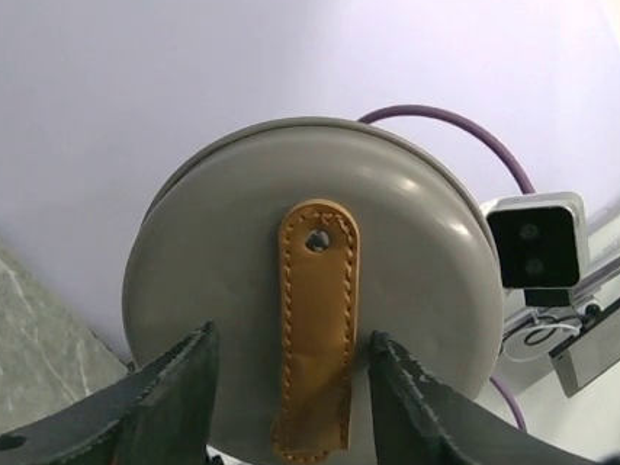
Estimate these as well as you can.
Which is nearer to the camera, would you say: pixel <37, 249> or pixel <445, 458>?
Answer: pixel <445, 458>
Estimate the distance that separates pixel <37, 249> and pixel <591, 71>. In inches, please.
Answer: 33.3
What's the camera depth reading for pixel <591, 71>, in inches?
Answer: 32.7
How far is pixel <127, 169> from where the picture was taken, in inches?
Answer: 31.8
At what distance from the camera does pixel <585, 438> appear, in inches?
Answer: 42.6
